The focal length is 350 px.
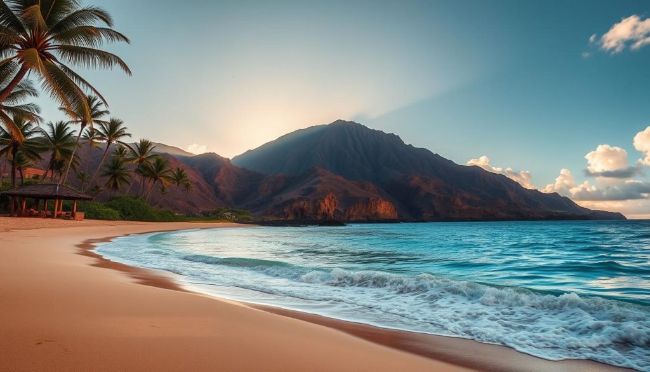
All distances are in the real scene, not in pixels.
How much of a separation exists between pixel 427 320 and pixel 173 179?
78.1 m

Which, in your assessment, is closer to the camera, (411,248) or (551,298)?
(551,298)

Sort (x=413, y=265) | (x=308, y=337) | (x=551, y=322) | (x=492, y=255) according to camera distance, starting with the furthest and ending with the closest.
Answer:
1. (x=492, y=255)
2. (x=413, y=265)
3. (x=551, y=322)
4. (x=308, y=337)

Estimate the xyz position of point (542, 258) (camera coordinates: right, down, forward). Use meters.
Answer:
(10.25, 3.41, 16.59)

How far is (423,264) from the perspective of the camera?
13586mm

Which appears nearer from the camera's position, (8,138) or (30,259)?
(30,259)

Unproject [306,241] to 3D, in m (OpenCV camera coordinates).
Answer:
(-1.65, 4.85, 30.94)

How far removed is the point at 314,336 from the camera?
14.6 feet

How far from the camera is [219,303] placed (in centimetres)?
608

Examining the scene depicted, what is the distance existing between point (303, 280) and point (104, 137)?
175 ft

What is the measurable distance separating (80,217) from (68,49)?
95.1 feet

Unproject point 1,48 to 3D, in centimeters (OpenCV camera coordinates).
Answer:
(-1483, -629, 1614)

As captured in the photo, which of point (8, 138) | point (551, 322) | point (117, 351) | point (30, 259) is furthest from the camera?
point (8, 138)

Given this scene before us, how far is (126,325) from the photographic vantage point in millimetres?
3947

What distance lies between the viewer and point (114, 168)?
58.7 meters

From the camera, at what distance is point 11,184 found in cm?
4384

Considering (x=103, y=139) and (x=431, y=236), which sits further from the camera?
(x=103, y=139)

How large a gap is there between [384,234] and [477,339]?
4137 cm

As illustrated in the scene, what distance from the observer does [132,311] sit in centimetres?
478

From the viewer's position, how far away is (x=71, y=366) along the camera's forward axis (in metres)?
2.62

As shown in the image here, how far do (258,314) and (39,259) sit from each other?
8758 millimetres

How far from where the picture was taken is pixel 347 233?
163 feet

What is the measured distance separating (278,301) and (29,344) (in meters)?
4.72
